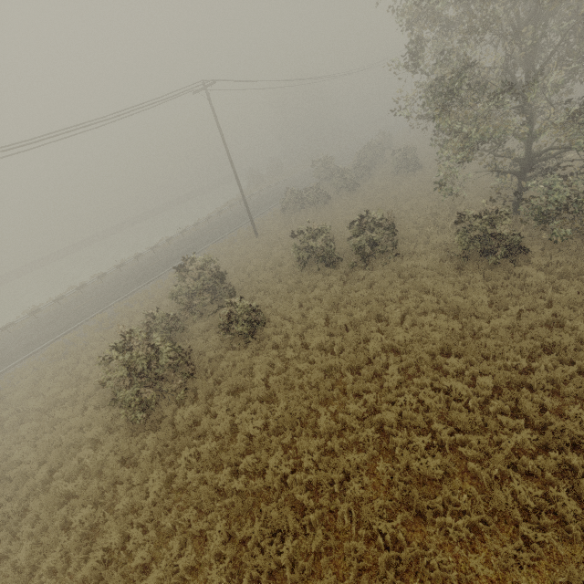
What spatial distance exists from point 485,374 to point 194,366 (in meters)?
11.5

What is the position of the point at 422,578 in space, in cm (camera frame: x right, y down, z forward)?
(262, 577, 589)

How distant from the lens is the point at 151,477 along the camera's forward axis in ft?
30.3

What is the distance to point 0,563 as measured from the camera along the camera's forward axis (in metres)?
8.65

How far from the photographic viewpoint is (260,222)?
30.1 metres

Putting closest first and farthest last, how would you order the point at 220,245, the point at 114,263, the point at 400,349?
the point at 400,349 < the point at 220,245 < the point at 114,263

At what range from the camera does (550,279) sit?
11.5 meters

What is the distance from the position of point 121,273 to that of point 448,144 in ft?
97.9

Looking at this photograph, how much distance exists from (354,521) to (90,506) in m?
7.82

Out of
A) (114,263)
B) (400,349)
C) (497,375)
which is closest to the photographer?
(497,375)

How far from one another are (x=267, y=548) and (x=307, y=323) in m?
8.52

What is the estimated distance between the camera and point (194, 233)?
35000 millimetres

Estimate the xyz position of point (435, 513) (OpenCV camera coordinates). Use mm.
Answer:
(3290, 5065, 6684)

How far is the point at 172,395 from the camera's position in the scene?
38.6 ft

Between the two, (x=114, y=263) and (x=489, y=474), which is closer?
(x=489, y=474)

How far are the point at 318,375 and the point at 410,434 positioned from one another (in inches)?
144

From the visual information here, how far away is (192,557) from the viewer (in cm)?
701

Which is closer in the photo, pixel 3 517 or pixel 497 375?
pixel 497 375

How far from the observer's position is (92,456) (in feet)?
35.1

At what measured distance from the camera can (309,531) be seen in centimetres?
696

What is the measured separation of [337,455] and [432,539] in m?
2.80

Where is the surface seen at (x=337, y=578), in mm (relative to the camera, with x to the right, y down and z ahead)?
(966, 6135, 6242)

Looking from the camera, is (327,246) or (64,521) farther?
(327,246)
